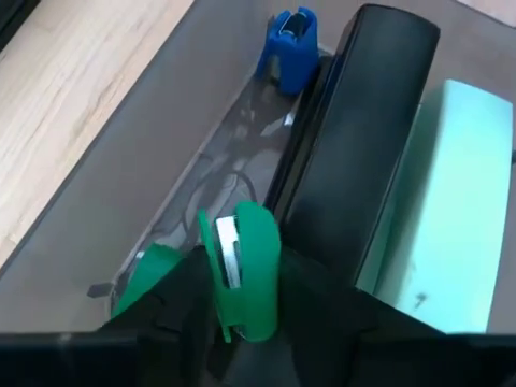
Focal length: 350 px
Prompt: Imagine wiping the image blank with a sideways stroke beginning at the right border. Does the black stapler located at (361, 128) vanish ahead of the centre point?
Response: yes

Prompt: Suppose you stand behind the camera facing the same way. Which shoulder, right or left, is the pale mint stapler located at (447, 204) farther from?
Response: left

Prompt: Zoomed in at the bottom of this image and scrolling up, which of the blue staple remover located at (292, 48) or the pale mint stapler located at (447, 204) comes into view first?
Response: the pale mint stapler

Prompt: For the black stapler located at (361, 128) to have a smaller x coordinate than the pale mint stapler located at (447, 204), which way must the x-axis increase across the image: left or right?
Response: right

Prompt: Someone says the green staple remover located at (244, 268) is nearer to the camera than the blue staple remover located at (292, 48). Are they right?
Response: yes

